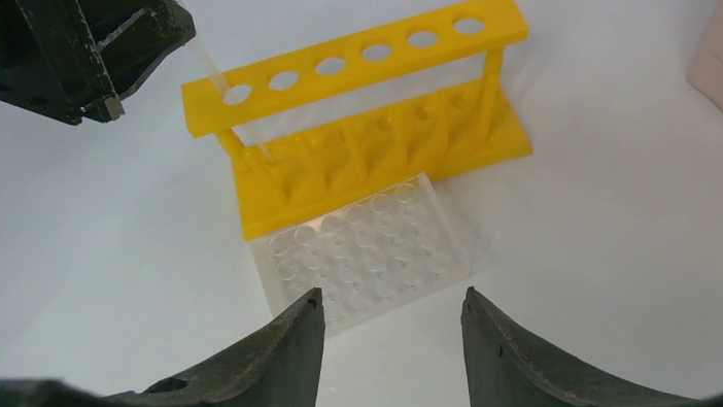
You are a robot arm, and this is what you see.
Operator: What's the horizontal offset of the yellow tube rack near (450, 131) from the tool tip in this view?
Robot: 4.4 centimetres right
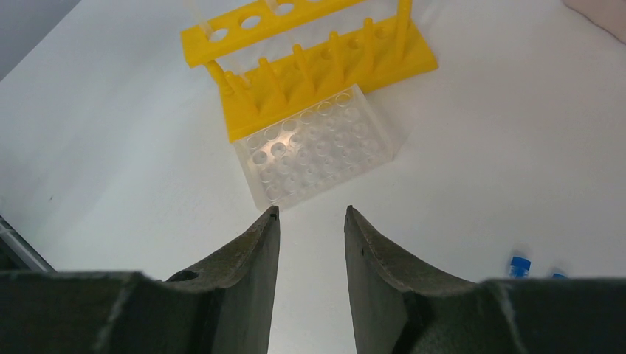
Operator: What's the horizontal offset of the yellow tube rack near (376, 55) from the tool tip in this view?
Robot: 6.8 centimetres right
